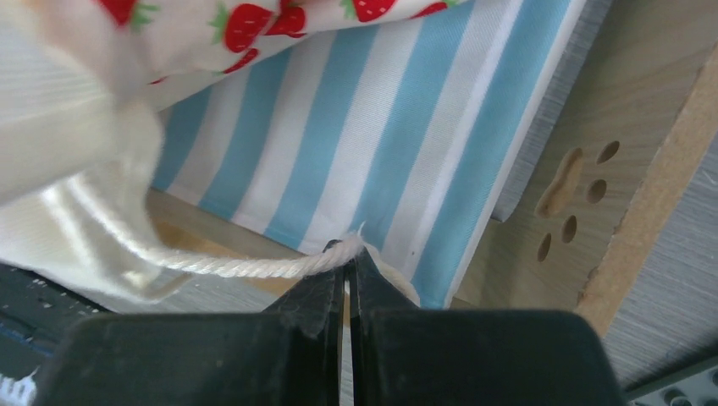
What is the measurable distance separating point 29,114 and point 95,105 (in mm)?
12

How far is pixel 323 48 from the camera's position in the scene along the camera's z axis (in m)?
0.181

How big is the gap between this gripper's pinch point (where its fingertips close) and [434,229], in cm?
4.9

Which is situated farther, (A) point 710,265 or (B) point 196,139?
(A) point 710,265

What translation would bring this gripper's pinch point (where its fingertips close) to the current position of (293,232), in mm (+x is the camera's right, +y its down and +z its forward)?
(-28, -5, 39)

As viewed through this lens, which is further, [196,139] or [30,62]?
[196,139]

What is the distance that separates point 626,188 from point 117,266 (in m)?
0.166

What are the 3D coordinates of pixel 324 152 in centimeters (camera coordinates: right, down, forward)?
(-1.5, -2.8, 18.7)

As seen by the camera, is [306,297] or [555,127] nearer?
[306,297]

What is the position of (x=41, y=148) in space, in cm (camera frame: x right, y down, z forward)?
(-6.1, -1.2, 7.0)

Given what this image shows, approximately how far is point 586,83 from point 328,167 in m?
0.138

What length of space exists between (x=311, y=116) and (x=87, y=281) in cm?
11.8

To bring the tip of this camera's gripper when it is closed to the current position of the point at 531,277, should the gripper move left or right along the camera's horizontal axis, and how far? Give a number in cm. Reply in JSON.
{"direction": "right", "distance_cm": 8.1}

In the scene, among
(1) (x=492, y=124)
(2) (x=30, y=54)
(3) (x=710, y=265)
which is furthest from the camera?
(3) (x=710, y=265)

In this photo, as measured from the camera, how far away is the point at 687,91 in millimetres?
108

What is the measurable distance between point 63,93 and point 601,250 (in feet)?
0.494

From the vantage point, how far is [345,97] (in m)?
0.182

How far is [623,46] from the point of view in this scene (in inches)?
6.32

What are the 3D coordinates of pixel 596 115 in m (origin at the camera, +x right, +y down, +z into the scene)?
(0.107, -0.041, 0.160)

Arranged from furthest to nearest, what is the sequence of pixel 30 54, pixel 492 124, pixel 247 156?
pixel 247 156
pixel 492 124
pixel 30 54

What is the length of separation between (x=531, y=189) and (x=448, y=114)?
0.071 meters

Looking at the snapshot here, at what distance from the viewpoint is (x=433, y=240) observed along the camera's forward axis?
17.5cm

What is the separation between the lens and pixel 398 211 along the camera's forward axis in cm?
18.1

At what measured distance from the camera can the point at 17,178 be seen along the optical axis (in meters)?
0.068

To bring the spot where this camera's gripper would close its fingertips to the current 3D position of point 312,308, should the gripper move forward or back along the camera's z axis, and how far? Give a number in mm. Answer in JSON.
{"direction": "back", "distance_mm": 67}

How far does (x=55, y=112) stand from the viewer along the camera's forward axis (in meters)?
0.072

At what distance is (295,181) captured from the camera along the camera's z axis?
7.55 inches
